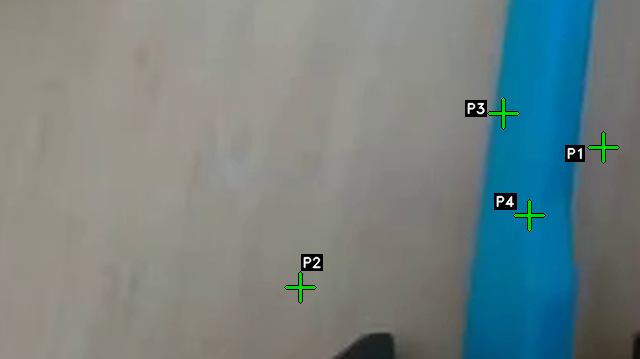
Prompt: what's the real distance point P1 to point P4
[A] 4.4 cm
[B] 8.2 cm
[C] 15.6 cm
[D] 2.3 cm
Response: [D]

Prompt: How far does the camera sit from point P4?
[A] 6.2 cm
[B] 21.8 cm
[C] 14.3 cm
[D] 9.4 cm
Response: [D]

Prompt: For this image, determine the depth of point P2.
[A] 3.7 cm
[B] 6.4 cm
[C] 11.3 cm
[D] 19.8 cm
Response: [C]

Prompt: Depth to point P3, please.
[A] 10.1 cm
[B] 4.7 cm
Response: [A]

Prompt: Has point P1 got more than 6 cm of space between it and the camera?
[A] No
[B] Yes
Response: [B]

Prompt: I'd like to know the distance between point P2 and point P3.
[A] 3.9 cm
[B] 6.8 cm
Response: [A]

